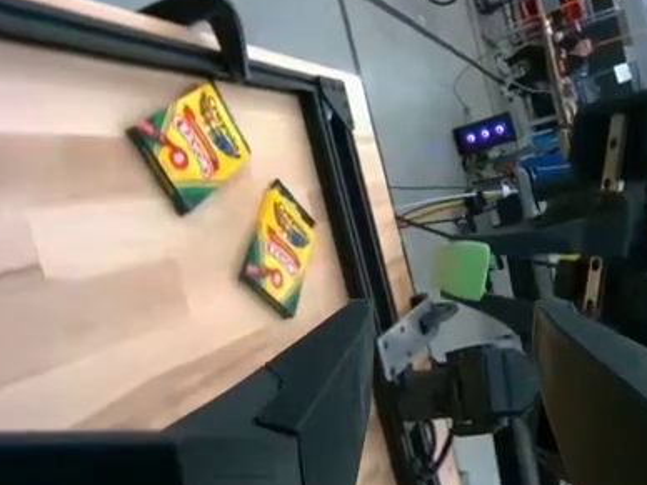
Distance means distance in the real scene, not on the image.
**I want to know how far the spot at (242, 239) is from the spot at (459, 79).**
15ft

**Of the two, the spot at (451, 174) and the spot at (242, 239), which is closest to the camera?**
the spot at (242, 239)

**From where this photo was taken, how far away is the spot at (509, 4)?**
18ft

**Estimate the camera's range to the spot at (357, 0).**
10ft

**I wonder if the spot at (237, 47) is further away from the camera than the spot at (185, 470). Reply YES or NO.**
YES

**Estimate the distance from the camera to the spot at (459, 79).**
15ft

